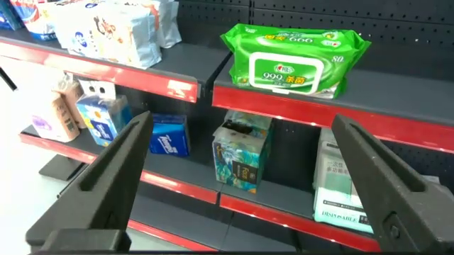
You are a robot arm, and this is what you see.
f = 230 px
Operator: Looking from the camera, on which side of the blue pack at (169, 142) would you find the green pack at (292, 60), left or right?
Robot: Right.
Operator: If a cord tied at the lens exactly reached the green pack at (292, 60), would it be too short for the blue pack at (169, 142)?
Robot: Yes.
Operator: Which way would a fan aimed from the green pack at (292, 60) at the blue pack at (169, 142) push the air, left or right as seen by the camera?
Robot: Left.
